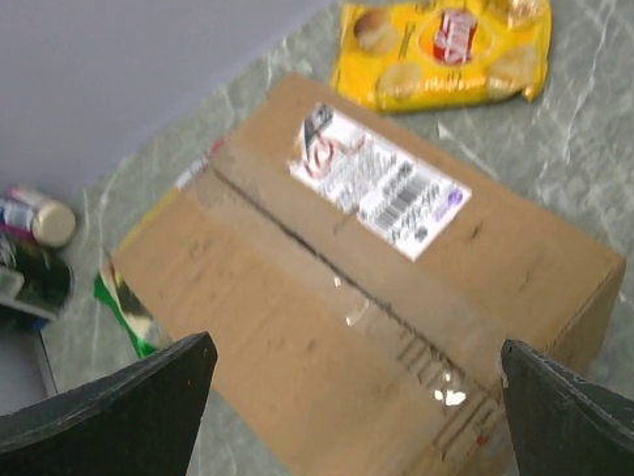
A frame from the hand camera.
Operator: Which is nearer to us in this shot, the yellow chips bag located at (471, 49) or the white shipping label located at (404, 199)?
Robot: The white shipping label.
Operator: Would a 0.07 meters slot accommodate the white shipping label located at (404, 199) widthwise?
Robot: Yes.
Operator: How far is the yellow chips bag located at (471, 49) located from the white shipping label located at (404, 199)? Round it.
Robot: 33 centimeters.
